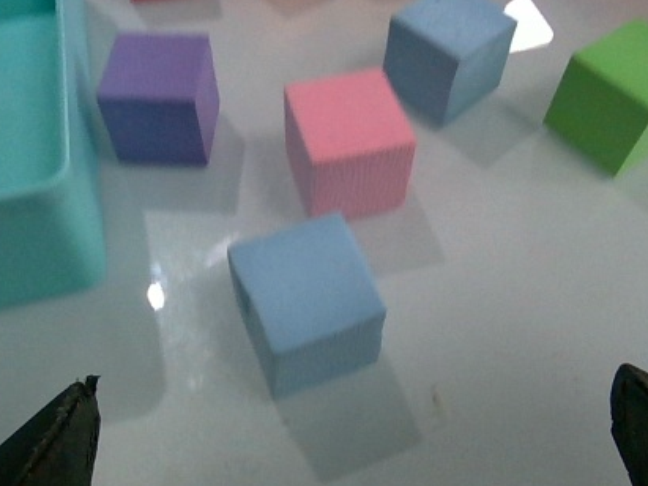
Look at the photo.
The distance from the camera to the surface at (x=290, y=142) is 381 millimeters.
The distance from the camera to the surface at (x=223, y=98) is 444 millimeters.
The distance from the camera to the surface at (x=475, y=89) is 424 millimeters.
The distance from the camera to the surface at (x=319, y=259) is 295 millimeters.
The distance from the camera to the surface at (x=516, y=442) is 315 millimeters.
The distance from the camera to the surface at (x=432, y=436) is 315 millimeters.
